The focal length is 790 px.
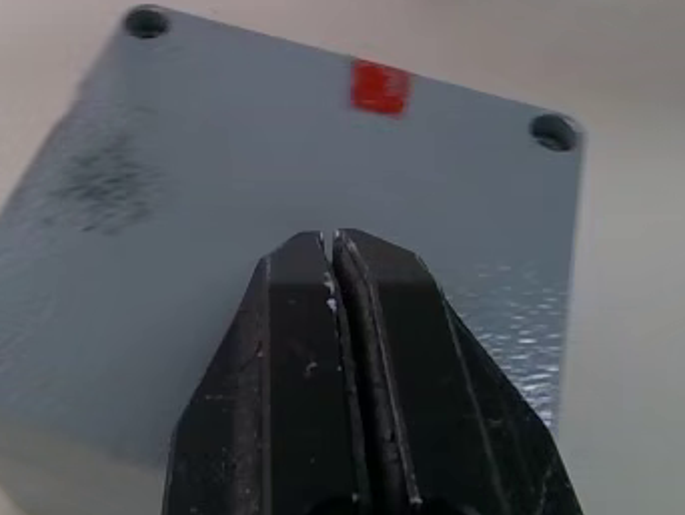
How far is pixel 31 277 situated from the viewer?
97 millimetres

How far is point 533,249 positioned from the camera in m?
0.112

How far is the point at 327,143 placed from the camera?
0.378ft

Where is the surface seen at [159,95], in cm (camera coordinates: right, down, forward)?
(-2.8, -2.4, 11.5)

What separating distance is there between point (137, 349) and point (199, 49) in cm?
5.1

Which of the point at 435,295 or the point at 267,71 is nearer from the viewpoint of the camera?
the point at 435,295

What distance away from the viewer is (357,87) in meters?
0.122

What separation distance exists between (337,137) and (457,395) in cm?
5.8

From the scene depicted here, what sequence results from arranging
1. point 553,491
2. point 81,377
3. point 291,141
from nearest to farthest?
point 553,491 < point 81,377 < point 291,141

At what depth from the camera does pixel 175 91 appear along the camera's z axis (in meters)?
0.116

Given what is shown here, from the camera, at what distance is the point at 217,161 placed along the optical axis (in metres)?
0.110

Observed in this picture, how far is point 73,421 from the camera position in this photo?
8.8 centimetres

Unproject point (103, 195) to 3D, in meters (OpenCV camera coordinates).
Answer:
(-0.033, -0.008, 0.104)

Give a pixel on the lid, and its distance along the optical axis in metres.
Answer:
(275, 199), 0.109 metres

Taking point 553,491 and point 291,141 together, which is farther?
point 291,141

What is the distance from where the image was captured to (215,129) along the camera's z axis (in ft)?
0.371

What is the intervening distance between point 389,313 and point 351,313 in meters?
0.010
